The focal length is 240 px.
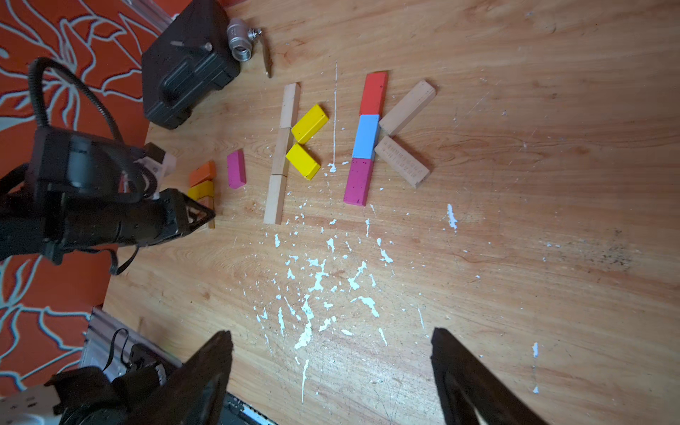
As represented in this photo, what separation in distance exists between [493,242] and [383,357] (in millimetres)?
180

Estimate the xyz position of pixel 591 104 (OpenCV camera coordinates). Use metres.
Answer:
(0.269, -0.099, 0.246)

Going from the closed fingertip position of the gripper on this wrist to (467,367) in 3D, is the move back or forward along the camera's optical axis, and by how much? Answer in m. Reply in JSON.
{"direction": "back", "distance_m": 0.023}

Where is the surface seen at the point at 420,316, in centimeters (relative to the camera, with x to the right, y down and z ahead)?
(10.4, 12.0, 28.0)

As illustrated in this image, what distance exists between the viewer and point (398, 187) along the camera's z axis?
319 millimetres

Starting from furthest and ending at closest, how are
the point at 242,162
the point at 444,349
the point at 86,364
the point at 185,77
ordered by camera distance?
the point at 86,364
the point at 185,77
the point at 242,162
the point at 444,349

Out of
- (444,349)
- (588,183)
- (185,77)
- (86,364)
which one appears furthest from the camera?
(86,364)

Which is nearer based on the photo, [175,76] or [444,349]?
[444,349]

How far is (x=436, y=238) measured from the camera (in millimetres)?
287

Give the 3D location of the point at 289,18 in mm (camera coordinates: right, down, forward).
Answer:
(-84, -347, 470)

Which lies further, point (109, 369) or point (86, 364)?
point (86, 364)

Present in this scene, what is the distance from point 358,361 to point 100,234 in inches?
13.85

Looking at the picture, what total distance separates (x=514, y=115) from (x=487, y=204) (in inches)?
3.97

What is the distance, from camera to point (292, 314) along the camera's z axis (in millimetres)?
352

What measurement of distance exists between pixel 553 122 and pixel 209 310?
21.74 inches

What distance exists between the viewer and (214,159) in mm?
493

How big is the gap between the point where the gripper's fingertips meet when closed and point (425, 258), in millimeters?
224

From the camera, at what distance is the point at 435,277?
11.05 inches

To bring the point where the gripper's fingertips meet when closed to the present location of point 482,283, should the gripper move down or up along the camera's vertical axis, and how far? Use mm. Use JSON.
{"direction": "down", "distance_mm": 27}

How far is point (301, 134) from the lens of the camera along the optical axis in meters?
0.387

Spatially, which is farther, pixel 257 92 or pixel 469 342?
pixel 257 92

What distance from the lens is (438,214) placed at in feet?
0.953

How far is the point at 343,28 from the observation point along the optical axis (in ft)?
1.334

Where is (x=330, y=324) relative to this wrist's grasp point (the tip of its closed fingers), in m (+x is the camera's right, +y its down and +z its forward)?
(-0.004, 0.099, 0.230)

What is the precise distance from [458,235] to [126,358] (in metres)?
0.668

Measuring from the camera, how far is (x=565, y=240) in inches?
9.33

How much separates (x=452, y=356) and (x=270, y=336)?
34.1 cm
